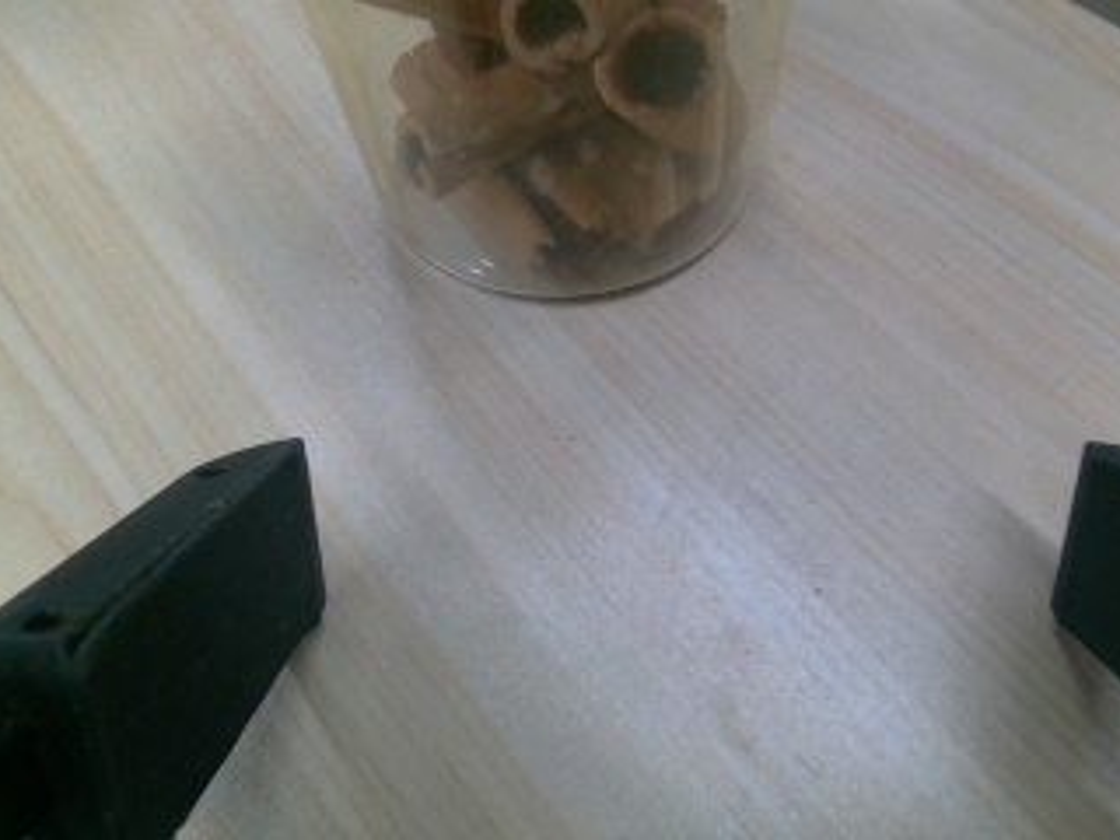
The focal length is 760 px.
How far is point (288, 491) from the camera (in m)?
0.075
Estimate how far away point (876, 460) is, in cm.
10.6
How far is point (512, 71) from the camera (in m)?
0.089
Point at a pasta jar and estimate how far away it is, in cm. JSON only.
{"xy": [554, 117], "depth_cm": 9.4}
